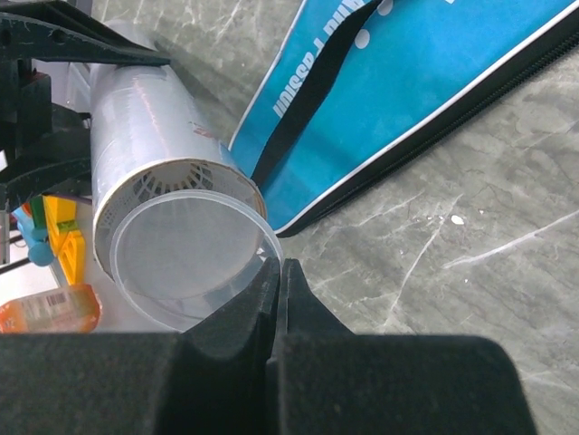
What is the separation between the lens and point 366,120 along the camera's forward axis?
10.19 inches

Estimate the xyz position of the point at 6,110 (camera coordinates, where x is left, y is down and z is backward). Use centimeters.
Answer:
(16.8, -6.4, -23.4)

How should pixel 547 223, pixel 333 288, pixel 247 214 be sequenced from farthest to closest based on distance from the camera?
pixel 333 288, pixel 547 223, pixel 247 214

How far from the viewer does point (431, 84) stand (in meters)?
0.224

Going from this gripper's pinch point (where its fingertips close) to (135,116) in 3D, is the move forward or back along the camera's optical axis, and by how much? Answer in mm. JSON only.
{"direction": "forward", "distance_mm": 51}

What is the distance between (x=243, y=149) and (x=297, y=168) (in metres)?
0.063

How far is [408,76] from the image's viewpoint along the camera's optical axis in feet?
0.767

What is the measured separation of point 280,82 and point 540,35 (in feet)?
0.582

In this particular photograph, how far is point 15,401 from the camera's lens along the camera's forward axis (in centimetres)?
3.0

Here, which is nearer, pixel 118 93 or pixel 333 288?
pixel 118 93

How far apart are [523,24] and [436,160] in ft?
0.278

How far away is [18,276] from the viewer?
1.883 m

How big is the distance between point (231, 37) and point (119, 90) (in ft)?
0.534

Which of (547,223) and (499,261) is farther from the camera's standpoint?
(499,261)

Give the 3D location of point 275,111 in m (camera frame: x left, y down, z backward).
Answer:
(0.011, -0.085, -0.314)

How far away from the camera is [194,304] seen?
0.170 metres

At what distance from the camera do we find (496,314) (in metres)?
0.232

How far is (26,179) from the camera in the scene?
23.8 centimetres

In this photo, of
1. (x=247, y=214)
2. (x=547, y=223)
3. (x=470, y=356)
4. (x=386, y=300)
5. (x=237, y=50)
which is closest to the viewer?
(x=470, y=356)

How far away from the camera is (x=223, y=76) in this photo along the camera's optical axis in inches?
15.02

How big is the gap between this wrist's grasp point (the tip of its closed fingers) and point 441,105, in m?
0.142

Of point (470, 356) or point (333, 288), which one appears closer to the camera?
point (470, 356)

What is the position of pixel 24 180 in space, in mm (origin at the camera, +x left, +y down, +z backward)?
(159, -22, -238)

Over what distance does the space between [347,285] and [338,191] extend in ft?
0.253

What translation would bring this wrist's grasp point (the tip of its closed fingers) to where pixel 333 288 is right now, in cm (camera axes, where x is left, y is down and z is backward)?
(-3.9, 4.0, -17.1)

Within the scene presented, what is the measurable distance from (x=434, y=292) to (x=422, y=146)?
9.6 centimetres

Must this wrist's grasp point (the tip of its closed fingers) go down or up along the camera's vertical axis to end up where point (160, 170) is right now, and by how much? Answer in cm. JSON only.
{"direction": "up", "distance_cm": 3.6}
